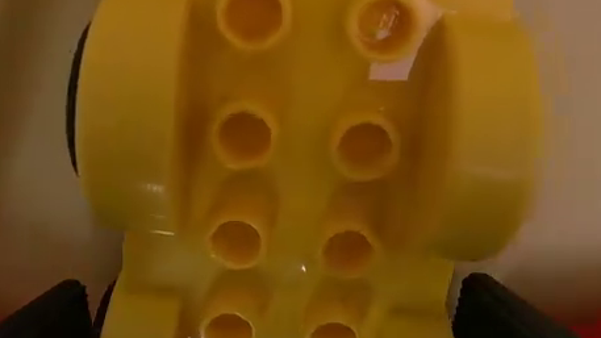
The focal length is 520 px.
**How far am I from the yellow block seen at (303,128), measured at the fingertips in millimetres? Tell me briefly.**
The fingertips are 42 mm from the yellow block.

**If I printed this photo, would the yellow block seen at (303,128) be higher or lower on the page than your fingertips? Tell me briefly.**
The yellow block seen at (303,128) is higher in the photo.

